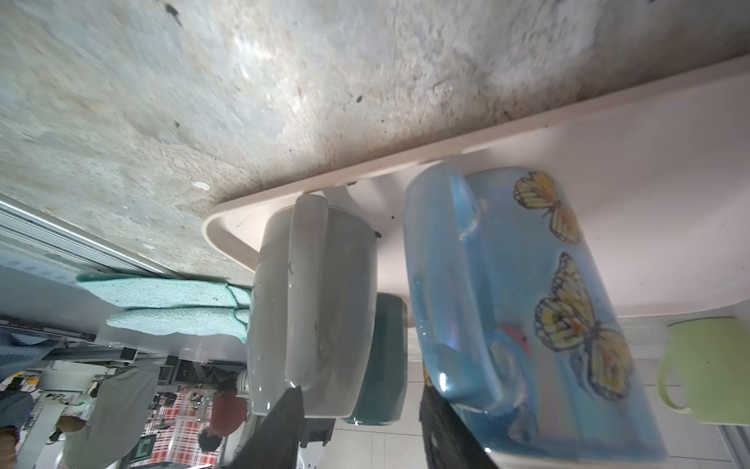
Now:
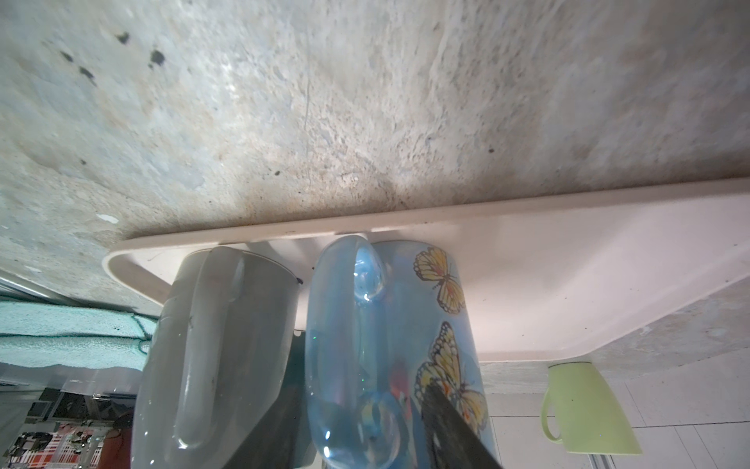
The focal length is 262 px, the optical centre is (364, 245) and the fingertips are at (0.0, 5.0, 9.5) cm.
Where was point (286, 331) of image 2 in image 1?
[371, 288]
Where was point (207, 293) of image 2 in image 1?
[301, 242]
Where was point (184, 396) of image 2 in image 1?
[291, 342]
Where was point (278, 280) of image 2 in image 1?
[359, 234]
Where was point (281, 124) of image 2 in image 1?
[367, 26]
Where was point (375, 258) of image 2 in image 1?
[467, 191]
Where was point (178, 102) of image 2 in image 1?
[257, 25]
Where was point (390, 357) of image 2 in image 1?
[496, 300]
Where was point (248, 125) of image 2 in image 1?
[329, 38]
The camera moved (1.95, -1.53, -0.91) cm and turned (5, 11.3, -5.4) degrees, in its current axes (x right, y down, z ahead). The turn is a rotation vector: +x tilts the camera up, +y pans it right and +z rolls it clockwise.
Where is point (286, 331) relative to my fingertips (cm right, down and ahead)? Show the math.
Match in image 1: (371, 288)
Lens distortion: small
With the camera's turn undone = (371, 288) rotated by (-5, -11.3, 5.4) degrees = (313, 311)
Shift in x = 313 - 286 = 27 px
Pixels from centre = 313 - 364 = -51 px
Depth = (focal length × move right - pixels from centre × move ahead) / shift = (262 × 1.95 - (-51) × (-0.91)) / 27 = (510.9 - 46.41) / 27 = 464.49 / 27 = 17.2 cm
Right of the camera ≈ -5.1 cm
Down from the camera ≈ 5.2 cm
From the fingertips = (right, down, depth) - fingertips = (-5.1, 5.2, 17.2) - (0.0, 5.0, 9.5) = (-5.1, 0.2, 7.7) cm
Between the fingers? no
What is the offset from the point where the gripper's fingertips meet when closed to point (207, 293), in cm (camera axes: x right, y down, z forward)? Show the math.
Match in image 1: (301, 242)
Lens distortion: small, but non-square pixels can throw off triangulation
Estimated depth ≈ 11.7 cm
Right of the camera = (x - centre x) × depth / focal length = (207 - 364) × 11.7 / 262 = -7.0 cm
Down from the camera = (y - centre y) × depth / focal length = (293 - 245) × 11.7 / 262 = 2.1 cm
From the fingertips = (right, down, depth) - fingertips = (-7.0, 2.1, 11.7) - (0.0, 5.0, 9.5) = (-7.0, -2.9, 2.2) cm
Between the fingers? no
